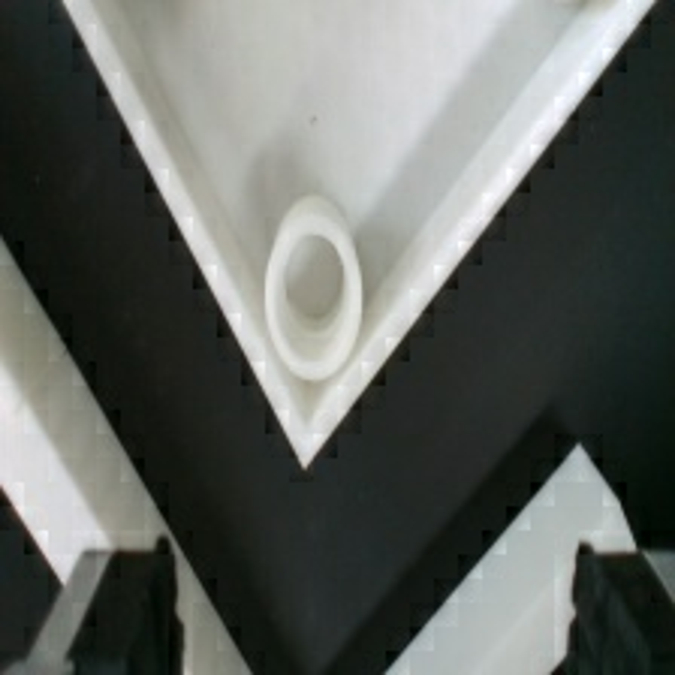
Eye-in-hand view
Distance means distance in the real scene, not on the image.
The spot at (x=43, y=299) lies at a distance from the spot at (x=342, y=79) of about 12.3 cm.
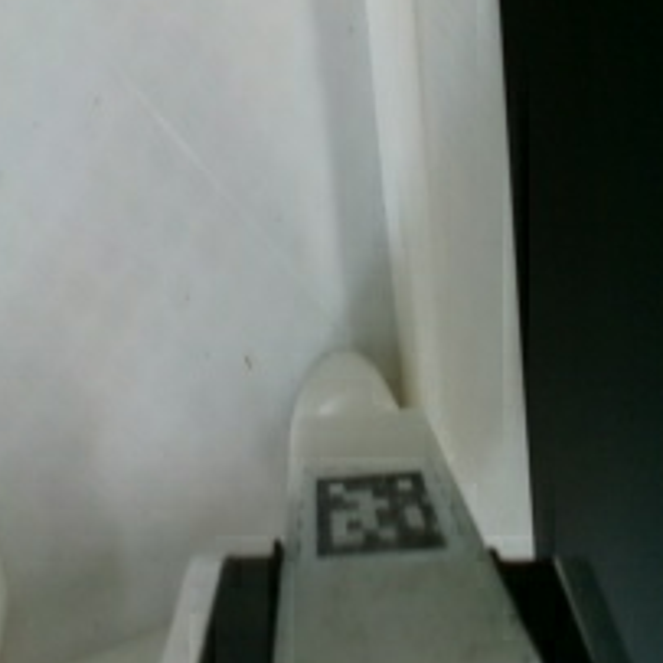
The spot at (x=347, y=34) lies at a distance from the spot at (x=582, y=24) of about 7.1 cm.
